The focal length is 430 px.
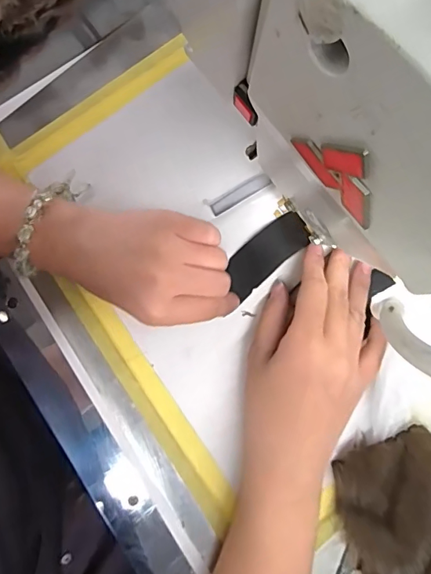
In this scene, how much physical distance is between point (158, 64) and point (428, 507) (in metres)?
0.366

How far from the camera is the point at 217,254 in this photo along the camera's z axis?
290 mm

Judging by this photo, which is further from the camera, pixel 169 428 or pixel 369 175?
pixel 169 428

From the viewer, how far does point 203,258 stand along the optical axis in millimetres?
284

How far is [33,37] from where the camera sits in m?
0.348

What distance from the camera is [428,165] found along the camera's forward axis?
0.100 meters

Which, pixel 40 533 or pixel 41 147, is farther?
pixel 40 533

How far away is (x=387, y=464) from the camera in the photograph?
1.089ft

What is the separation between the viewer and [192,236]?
279 mm

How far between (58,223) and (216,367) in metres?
0.149

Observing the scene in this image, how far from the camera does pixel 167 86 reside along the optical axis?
32.8 centimetres

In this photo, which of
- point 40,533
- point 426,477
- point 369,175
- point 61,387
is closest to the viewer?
point 369,175

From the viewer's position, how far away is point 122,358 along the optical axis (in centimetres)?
34.3

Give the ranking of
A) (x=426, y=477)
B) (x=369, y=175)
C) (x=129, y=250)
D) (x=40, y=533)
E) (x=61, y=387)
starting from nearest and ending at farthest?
(x=369, y=175)
(x=129, y=250)
(x=426, y=477)
(x=40, y=533)
(x=61, y=387)

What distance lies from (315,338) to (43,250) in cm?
18.6

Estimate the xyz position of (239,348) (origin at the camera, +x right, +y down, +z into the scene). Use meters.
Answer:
(0.017, 0.035, 0.339)

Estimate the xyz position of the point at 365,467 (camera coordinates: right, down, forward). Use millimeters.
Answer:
(97, 106, 333)

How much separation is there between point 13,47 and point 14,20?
30mm

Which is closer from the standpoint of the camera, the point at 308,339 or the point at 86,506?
the point at 308,339

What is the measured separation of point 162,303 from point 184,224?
0.164 ft

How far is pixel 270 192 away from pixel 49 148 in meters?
0.183

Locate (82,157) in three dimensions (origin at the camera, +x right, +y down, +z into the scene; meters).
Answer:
(-0.110, -0.110, 0.338)

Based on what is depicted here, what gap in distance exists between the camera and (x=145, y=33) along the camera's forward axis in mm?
325
